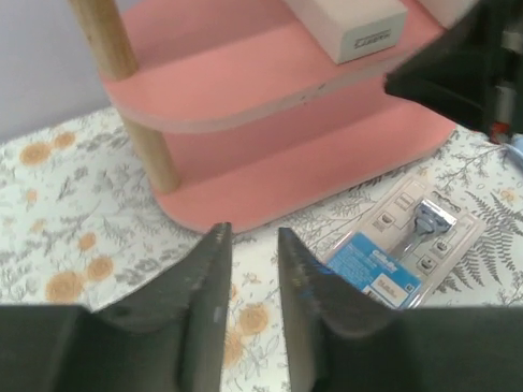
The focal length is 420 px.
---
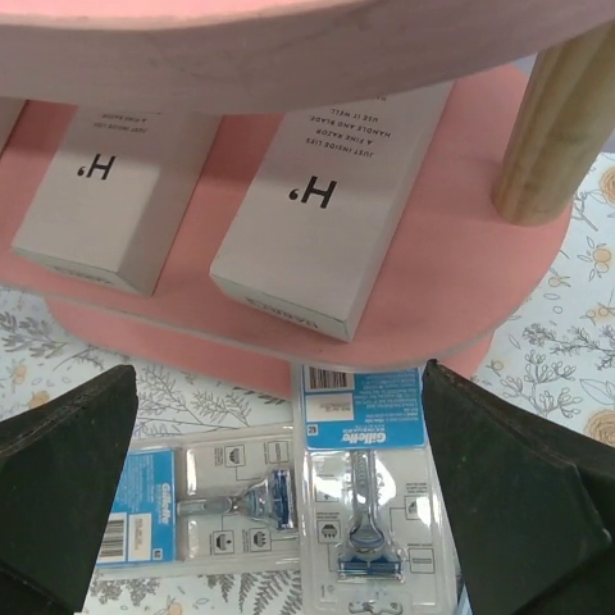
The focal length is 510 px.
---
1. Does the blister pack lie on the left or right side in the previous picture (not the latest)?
right
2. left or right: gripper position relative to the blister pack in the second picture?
right
